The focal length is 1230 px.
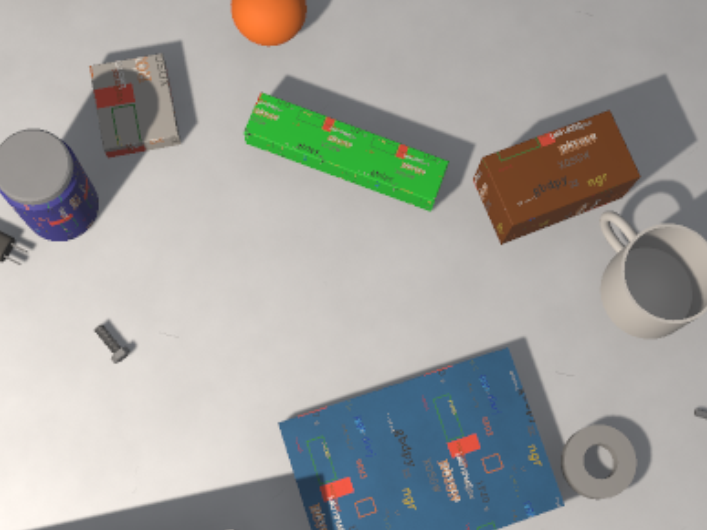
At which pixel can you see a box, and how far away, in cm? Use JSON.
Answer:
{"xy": [556, 176], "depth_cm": 111.4}

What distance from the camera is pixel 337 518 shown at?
3.573 feet

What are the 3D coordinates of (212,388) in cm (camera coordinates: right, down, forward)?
(-12.7, 11.2, 113.3)

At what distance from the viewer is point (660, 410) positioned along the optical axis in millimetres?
1141

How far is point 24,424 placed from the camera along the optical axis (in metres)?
1.121

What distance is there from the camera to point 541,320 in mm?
1157

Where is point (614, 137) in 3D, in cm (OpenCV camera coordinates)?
(24.1, -11.7, 112.4)

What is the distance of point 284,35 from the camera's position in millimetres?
1169

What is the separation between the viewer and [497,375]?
1.122m

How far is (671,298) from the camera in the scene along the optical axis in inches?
45.72

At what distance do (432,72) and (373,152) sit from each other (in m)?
0.118

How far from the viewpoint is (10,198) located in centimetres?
104.9
